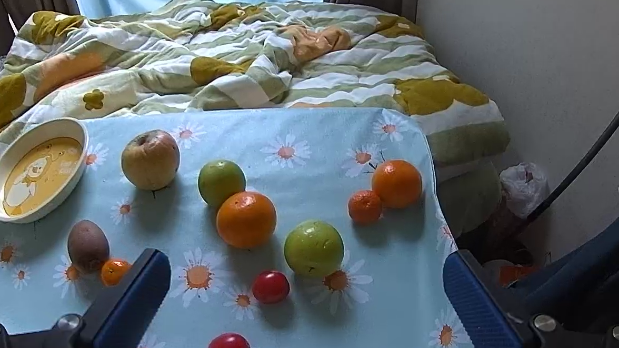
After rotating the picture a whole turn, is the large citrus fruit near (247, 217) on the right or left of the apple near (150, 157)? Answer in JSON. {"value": "right"}
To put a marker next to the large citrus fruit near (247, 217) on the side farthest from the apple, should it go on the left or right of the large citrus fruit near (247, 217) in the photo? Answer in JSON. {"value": "right"}
